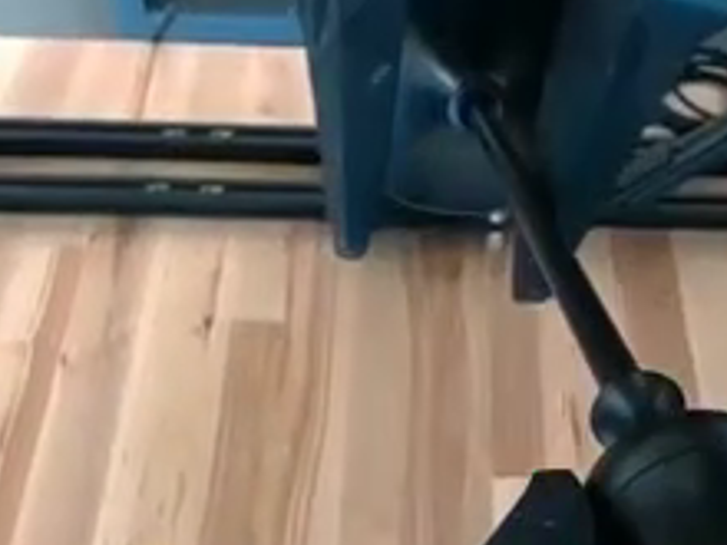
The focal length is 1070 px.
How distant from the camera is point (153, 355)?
0.691 m

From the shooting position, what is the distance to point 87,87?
85.0 centimetres

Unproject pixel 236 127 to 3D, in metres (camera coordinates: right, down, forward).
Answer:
(-0.088, -0.104, 0.806)

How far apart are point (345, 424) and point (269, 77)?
0.322 meters

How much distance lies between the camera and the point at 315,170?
0.787 metres

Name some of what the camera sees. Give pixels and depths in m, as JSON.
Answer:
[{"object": "black candle stick holder", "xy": [556, 252], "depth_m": 0.162}]

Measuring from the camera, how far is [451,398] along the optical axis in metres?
0.663

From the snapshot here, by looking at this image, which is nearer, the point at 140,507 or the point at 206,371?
the point at 140,507

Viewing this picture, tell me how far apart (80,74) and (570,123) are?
2.377 ft

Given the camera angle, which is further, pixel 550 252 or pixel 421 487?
pixel 421 487

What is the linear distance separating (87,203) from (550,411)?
34.9 centimetres

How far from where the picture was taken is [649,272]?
0.726 m

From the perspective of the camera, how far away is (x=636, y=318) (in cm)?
70.0

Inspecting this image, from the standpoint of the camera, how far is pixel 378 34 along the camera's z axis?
178 millimetres

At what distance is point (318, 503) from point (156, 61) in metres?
0.410

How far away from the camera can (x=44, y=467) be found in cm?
64.1

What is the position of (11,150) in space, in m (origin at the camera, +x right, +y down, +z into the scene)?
(-0.243, -0.084, 0.802)

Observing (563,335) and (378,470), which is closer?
(378,470)
